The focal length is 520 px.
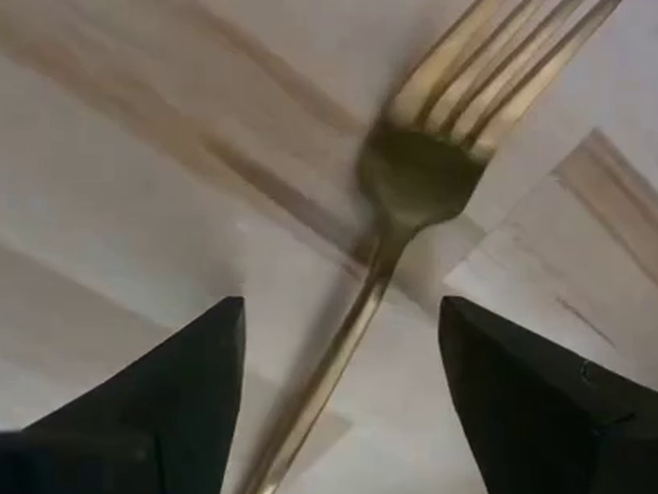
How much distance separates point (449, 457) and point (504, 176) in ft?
0.276

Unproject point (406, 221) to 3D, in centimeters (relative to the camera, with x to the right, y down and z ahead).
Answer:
(1.5, -0.5, 10.6)

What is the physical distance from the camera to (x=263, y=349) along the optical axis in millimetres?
118

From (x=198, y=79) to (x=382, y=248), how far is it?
49mm

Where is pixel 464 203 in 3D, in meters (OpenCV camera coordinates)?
(0.027, -0.009, 0.105)

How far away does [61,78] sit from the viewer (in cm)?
8.3

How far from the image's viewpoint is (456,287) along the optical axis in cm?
11.8

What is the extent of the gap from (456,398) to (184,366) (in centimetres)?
5.6

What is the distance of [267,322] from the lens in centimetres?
11.5

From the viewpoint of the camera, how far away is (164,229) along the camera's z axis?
100mm

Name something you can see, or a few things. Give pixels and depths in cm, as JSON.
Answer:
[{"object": "gold fork", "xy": [414, 176], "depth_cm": 10.1}]

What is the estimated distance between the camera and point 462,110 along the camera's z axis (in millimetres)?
96

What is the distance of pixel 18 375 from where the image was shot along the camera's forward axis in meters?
0.112

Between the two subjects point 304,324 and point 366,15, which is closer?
point 366,15

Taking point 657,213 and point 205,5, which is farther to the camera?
point 657,213

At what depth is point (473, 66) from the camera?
0.304ft

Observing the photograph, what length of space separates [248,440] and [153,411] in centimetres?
7.8
